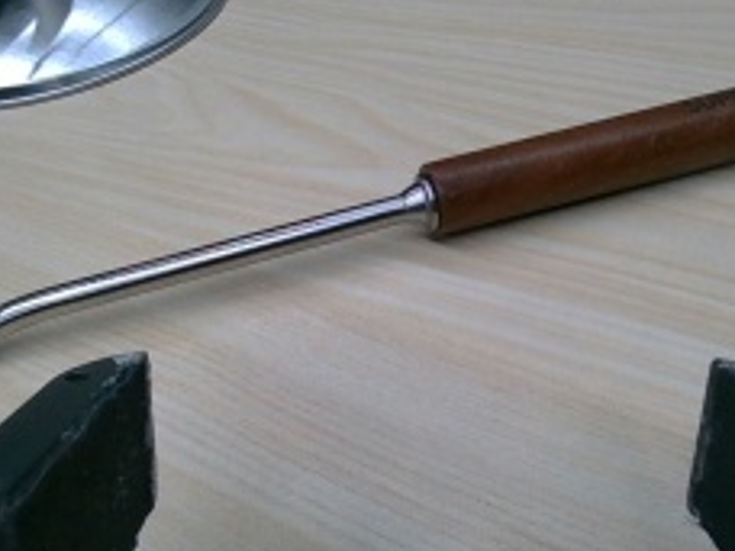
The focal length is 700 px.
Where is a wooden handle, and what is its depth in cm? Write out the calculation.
Pixel: (517, 178)
Edges: (651, 110), (668, 176)
Size in pixels = √((668 − 651)² + (176 − 110)²) = 68 px
Physical size ≈ 1.7 cm
Distance from the camera = focal length × physical size ÷ size in pixels = 700 × 1.7 ÷ 68 = 17.5 cm
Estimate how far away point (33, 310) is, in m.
0.160
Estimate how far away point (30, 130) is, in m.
0.228
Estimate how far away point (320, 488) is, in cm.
13.4
